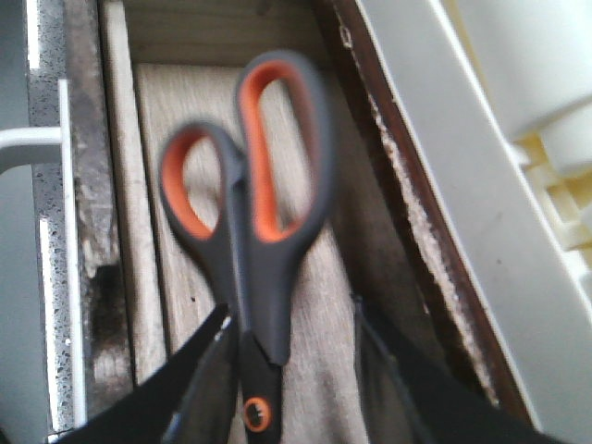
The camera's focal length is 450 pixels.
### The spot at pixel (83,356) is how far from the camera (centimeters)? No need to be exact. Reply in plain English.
Measured from the camera, the spot at pixel (83,356) is 11 centimeters away.

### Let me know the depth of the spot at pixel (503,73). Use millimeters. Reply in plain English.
From where the picture was taken, the spot at pixel (503,73) is about 108 millimeters away.

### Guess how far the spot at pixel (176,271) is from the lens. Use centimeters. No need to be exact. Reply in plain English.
The camera sees the spot at pixel (176,271) at a depth of 17 centimeters.

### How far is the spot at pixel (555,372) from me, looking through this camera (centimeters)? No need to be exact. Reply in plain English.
In this image, the depth of the spot at pixel (555,372) is roughly 10 centimeters.

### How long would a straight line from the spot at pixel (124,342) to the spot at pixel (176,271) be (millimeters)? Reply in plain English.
distance from the spot at pixel (124,342) to the spot at pixel (176,271) is roughly 57 millimeters

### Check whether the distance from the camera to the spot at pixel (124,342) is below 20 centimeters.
Yes

